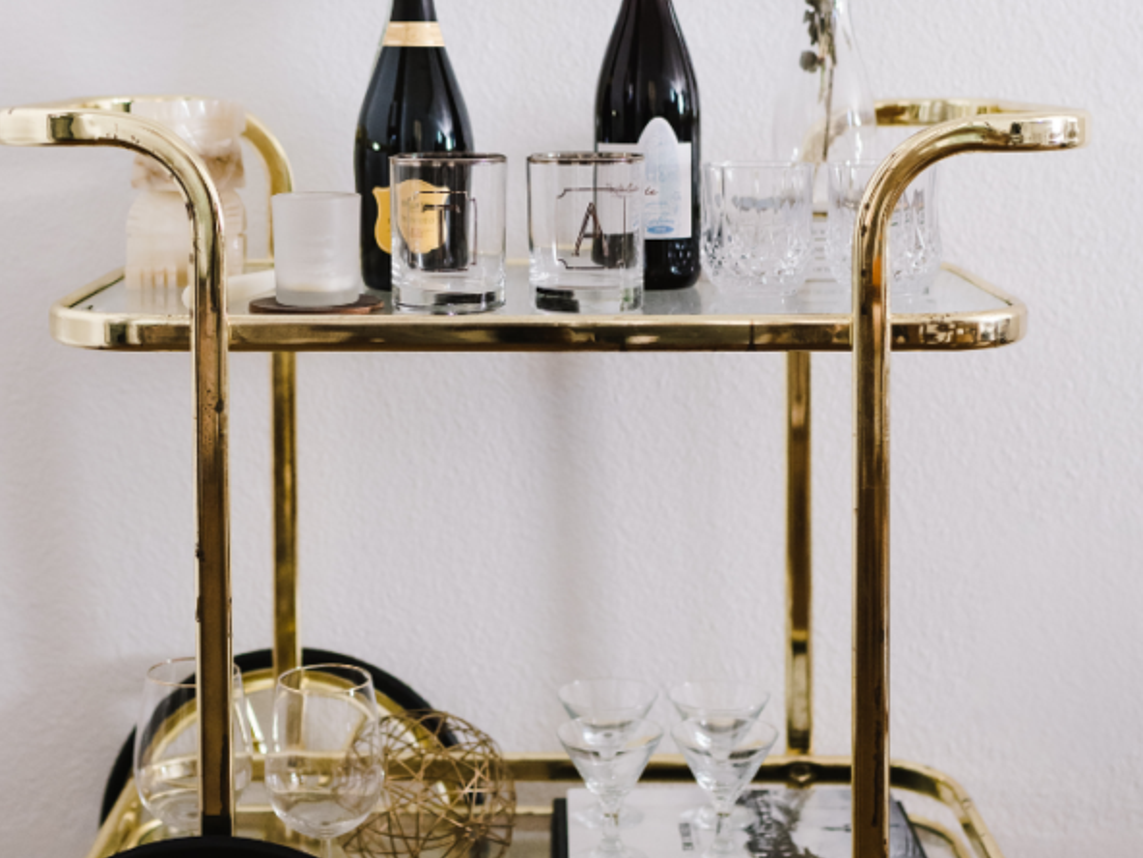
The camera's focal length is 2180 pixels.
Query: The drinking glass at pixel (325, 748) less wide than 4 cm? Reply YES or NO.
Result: NO
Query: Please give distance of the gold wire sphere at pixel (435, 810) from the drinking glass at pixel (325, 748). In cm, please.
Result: 13.2
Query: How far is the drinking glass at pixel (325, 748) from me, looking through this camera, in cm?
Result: 164.1
